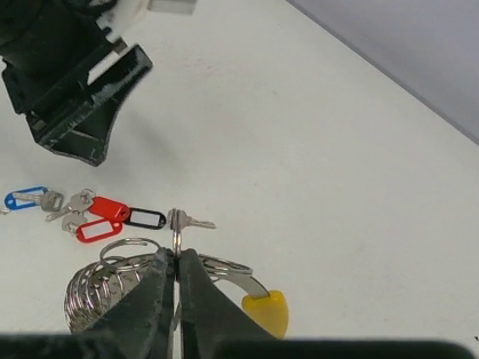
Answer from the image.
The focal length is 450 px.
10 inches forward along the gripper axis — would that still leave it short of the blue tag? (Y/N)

N.

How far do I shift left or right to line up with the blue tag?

Left 7.0 inches.

